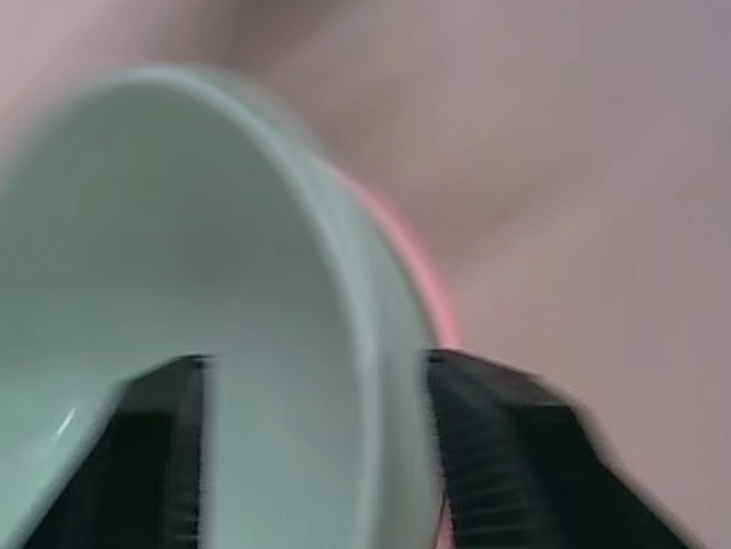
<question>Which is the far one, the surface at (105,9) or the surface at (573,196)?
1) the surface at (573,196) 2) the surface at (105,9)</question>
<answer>2) the surface at (105,9)</answer>
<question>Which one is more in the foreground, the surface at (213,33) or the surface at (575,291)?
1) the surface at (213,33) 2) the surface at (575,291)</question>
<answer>2) the surface at (575,291)</answer>
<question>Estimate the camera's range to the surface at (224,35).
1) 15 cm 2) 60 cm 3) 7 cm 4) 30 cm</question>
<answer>4) 30 cm</answer>
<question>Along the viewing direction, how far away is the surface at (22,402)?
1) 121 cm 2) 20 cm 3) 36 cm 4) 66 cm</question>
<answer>2) 20 cm</answer>
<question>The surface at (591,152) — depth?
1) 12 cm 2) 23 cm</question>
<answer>2) 23 cm</answer>
